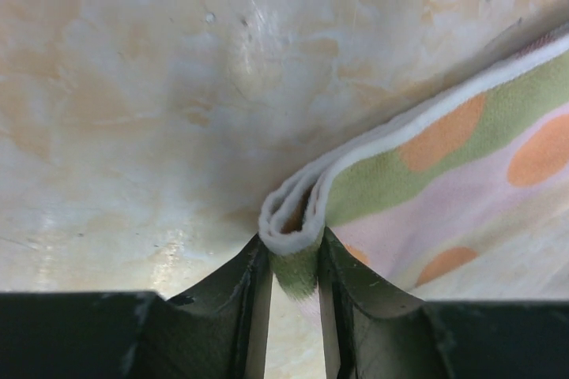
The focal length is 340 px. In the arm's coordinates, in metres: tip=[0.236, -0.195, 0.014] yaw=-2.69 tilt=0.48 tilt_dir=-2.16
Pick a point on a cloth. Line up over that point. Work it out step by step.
Cloth: at (484, 162)
Where the gripper would land: (293, 233)
Gap right in the picture: about 0.112 m
Gap up in the picture: about 0.009 m
Picture right, in the arm's axes = (cos(yaw), sin(yaw)) = (cos(-2.69), sin(-2.69)) = (-0.900, -0.436)
Picture up, in the arm's axes = (-sin(yaw), cos(yaw)) = (0.436, -0.900)
Move = gap right * picture right + gap up * picture up = 0.112 * (-0.900, -0.436) + 0.009 * (0.436, -0.900) = (-0.097, -0.057) m
New position = tip + move = (0.236, -0.195) + (-0.097, -0.057) = (0.139, -0.252) m
Length of the move = sqrt((-0.097)^2 + (-0.057)^2) = 0.113 m
Lined up before the move (within 0.02 m)? 0.113 >= 0.02, so no
